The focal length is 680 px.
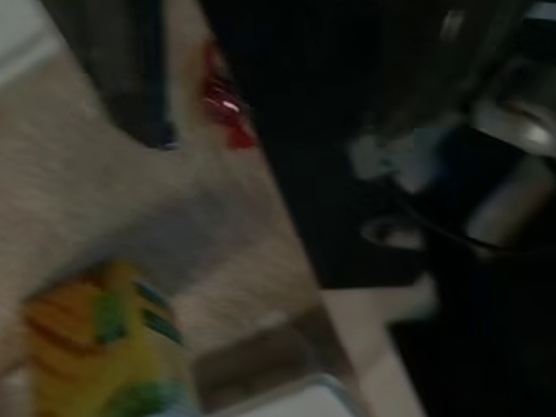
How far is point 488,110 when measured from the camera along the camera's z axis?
469 mm

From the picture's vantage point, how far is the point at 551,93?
1.468ft

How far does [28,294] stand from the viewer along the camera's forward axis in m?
0.392

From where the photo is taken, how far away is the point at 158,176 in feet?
1.156

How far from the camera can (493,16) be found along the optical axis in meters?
0.081

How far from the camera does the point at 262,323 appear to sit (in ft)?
1.575

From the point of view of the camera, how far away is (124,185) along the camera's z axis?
0.350 metres
